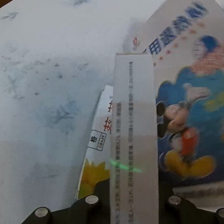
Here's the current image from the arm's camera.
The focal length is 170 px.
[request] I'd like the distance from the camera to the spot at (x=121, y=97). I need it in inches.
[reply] 2.8 inches
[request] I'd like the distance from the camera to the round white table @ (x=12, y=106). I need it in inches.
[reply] 5.5 inches
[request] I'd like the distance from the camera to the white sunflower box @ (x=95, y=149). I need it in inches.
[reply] 5.3 inches
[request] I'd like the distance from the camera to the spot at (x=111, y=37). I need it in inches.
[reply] 7.6 inches
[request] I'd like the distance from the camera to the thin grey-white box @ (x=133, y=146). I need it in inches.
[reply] 2.5 inches
